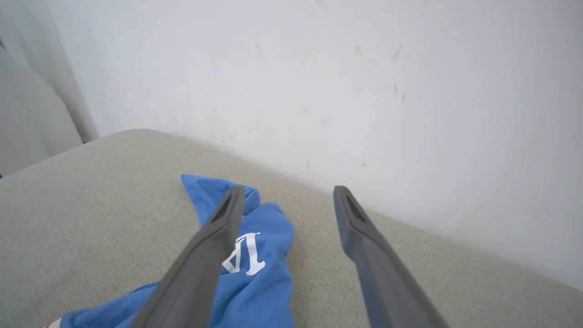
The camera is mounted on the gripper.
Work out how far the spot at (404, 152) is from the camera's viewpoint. 43.2 centimeters
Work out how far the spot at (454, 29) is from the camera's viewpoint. 31.5 centimeters
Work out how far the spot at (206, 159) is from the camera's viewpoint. 51.1 centimeters
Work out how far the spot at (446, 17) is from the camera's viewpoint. 31.3 centimeters
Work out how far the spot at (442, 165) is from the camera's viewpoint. 41.1 centimeters
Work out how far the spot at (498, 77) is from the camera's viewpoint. 31.7 centimeters
